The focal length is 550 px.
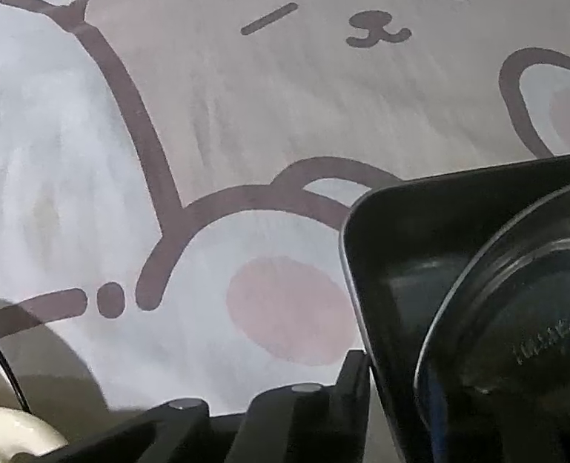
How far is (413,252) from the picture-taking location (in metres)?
0.179

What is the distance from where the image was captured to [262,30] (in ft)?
0.902

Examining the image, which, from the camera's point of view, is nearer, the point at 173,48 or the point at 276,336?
the point at 276,336

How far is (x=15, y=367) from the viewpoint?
197 mm

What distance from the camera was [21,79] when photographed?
0.260 meters

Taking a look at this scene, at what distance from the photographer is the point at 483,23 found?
11.16 inches

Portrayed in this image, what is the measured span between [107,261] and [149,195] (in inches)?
1.30

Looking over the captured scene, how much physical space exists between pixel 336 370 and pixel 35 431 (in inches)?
4.40

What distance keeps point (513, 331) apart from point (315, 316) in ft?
0.242

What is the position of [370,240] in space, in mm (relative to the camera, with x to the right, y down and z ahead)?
(26, 3, 170)

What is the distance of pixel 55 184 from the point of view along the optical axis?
9.18 inches

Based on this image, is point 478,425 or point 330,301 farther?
point 330,301

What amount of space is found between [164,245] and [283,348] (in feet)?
0.208

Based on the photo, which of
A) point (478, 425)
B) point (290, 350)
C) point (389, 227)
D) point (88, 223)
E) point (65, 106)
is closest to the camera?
point (478, 425)

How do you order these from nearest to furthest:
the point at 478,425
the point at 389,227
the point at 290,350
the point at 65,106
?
the point at 478,425 < the point at 389,227 < the point at 290,350 < the point at 65,106

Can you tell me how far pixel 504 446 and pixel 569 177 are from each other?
0.131m

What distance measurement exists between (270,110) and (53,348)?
14.0 cm

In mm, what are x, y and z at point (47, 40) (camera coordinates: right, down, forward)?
(-134, -102, 273)

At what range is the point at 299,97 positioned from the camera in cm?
25.5

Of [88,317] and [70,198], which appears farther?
[70,198]

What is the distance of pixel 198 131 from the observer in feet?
0.806

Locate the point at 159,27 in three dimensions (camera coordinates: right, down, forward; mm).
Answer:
(-70, -106, 276)

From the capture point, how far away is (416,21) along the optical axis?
11.09 inches
